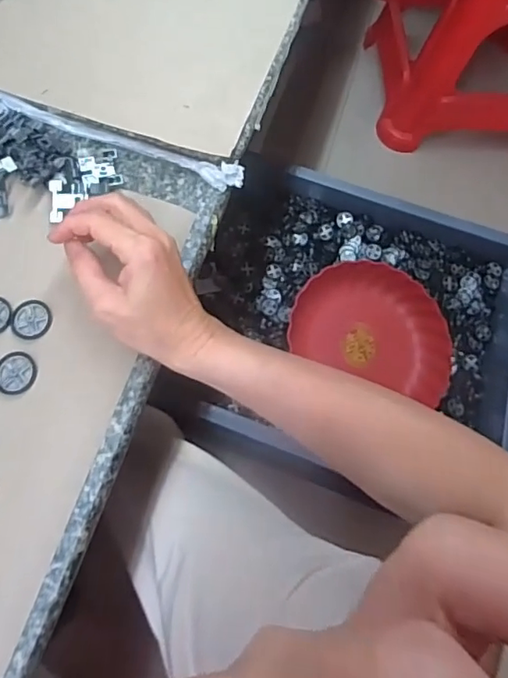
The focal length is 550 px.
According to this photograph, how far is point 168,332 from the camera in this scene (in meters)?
0.358

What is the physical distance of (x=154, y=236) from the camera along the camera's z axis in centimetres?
35.1

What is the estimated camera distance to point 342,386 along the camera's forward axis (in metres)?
0.357

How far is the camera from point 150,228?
359 millimetres

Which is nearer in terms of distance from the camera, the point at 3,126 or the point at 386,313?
the point at 3,126

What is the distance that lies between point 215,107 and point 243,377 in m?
0.221

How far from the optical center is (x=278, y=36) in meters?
0.444

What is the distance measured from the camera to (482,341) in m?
0.881

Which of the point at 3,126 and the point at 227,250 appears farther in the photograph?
the point at 227,250

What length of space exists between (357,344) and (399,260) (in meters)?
0.151

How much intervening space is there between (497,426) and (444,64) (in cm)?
71.6

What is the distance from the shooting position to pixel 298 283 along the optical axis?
866mm

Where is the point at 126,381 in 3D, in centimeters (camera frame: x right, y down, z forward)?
(-8.9, 2.4, 39.1)

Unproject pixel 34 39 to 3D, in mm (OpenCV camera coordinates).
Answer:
(-200, -270, 435)

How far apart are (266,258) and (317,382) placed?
528 millimetres

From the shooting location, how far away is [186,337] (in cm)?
36.3

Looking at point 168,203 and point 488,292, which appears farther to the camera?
point 488,292

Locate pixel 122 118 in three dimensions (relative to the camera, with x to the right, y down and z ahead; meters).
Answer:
(-0.110, -0.184, 0.419)

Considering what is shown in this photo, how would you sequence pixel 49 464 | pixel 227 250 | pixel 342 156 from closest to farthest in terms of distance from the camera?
pixel 49 464, pixel 227 250, pixel 342 156

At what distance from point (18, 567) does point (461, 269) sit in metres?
0.756

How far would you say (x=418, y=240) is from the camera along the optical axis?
0.890 m

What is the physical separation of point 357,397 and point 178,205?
19.7 centimetres

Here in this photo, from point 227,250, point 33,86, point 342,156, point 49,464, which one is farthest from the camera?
point 342,156
